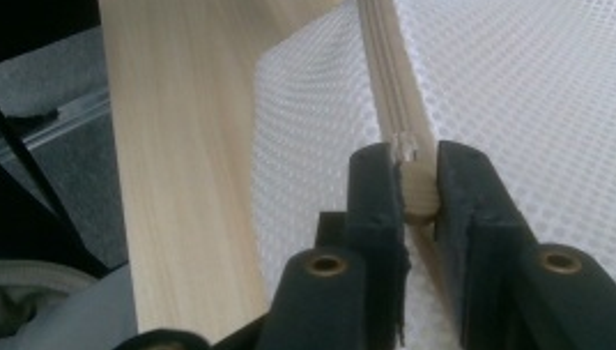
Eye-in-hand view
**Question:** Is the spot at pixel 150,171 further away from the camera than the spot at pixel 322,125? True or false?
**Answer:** true

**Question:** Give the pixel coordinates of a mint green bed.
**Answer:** I'd need a view that shows the mint green bed, and this one doesn't.

